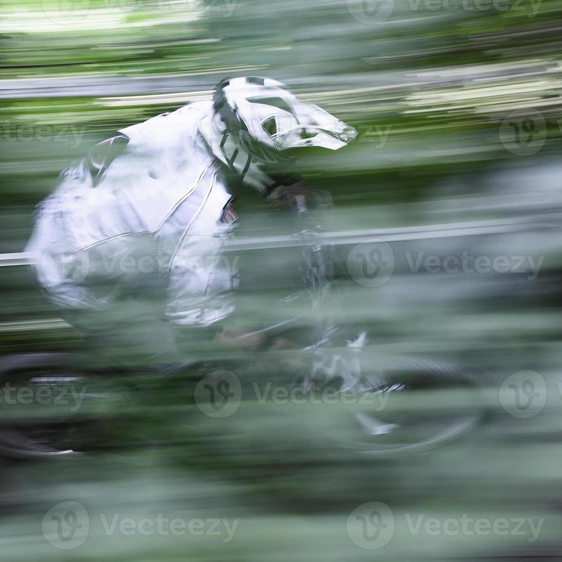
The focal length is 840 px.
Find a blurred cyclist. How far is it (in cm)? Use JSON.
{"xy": [167, 216], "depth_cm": 271.3}
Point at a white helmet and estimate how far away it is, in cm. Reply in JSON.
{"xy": [266, 129], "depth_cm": 260.9}
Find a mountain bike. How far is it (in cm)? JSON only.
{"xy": [304, 374], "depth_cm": 245.4}
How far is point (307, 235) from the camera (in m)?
2.541
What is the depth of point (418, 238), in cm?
252.0
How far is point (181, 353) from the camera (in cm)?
248.9
